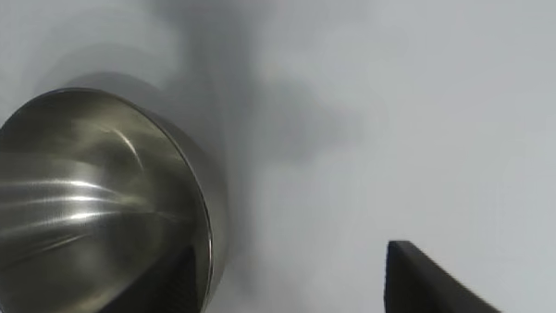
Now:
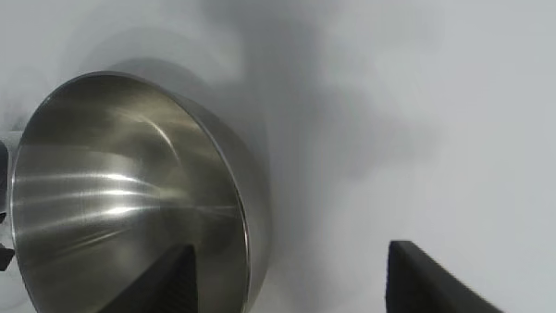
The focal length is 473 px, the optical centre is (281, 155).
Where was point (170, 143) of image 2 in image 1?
[134, 151]
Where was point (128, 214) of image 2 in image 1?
[90, 219]
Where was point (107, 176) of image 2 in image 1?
[71, 183]
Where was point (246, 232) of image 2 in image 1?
[210, 232]
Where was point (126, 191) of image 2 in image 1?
[89, 197]
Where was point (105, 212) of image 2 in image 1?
[68, 217]
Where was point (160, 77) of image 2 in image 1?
[123, 90]
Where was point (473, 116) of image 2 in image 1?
[403, 132]
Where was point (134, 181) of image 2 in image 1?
[97, 187]
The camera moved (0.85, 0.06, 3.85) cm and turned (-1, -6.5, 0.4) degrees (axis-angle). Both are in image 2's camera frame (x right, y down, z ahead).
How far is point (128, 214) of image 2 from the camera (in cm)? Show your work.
In image 1: (90, 219)
Lens distortion: small
With the camera's turn undone = (90, 219) rotated by (1, 6.5, -0.4) degrees = (151, 209)
Disparity in x = 151 - 128 = 23 px
Pixels from centre = 151 - 281 = -130 px
Depth = (focal length * move right - pixels from centre * move ahead) / disparity = (473 * 0.85 - (-130) * 3.85) / 23 = (402.05 - (-500.5)) / 23 = 902.55 / 23 = 39.2 cm
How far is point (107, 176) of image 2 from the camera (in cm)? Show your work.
In image 1: (71, 183)
Lens distortion: small
With the camera's turn undone = (71, 183) rotated by (1, 6.5, -0.4) degrees = (133, 175)
Disparity in x = 133 - 107 = 26 px
Pixels from centre = 133 - 281 = -148 px
Depth = (focal length * move right - pixels from centre * move ahead) / disparity = (473 * 0.85 - (-148) * 3.85) / 26 = (402.05 - (-569.8)) / 26 = 971.85 / 26 = 37.4 cm
